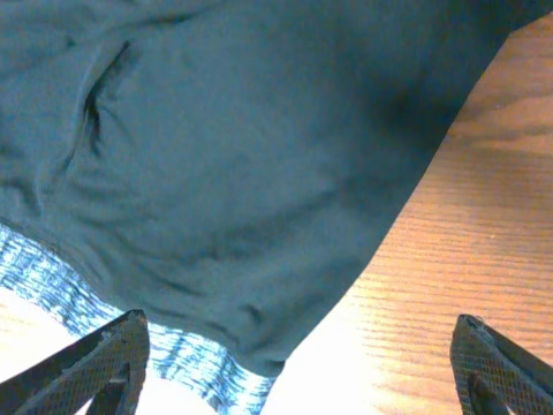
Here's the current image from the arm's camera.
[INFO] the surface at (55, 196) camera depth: 26.4 cm
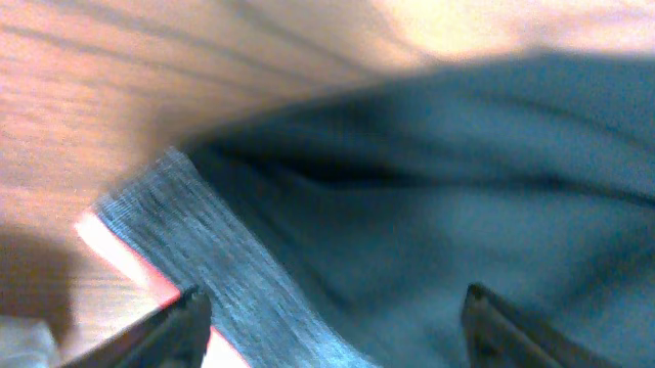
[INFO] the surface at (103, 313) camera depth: 13.2 cm
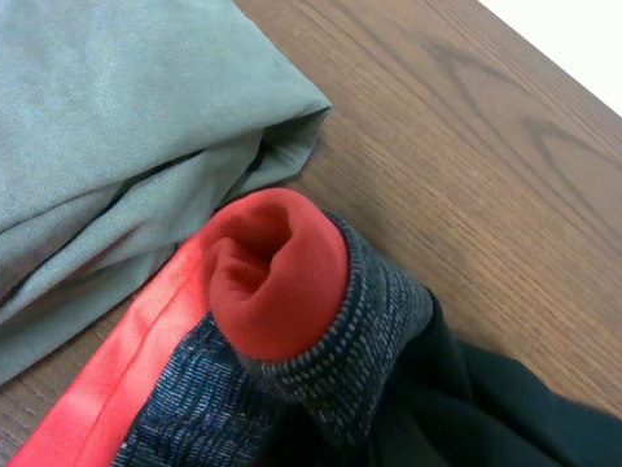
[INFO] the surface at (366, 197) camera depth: 21.9 cm
